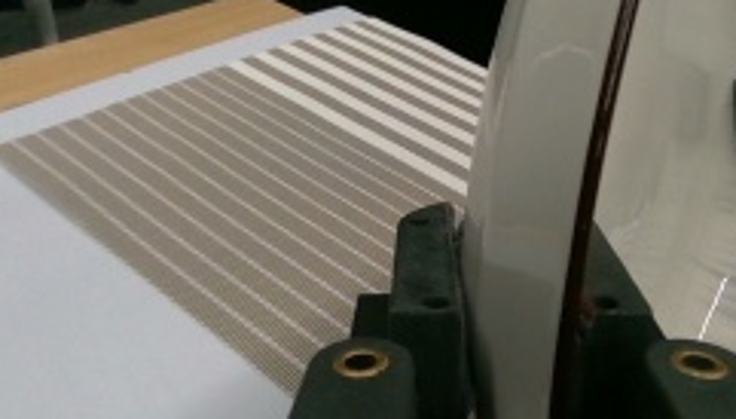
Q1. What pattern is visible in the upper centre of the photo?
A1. Brownish-grey and white stripes

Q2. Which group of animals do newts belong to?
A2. Amphibians

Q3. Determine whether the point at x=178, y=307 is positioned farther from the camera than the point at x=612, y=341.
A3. Yes.

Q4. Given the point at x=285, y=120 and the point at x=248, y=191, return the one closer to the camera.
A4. The point at x=248, y=191.

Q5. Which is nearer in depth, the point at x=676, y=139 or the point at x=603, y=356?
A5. The point at x=603, y=356.

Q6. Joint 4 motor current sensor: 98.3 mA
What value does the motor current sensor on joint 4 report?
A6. 98.3 mA

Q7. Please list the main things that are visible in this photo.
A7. Printed sheet, wooden surface, pale object with a dark edge, black gripper parts

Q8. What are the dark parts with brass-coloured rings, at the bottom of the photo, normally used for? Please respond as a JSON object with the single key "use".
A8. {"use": "grasping and holding objects"}

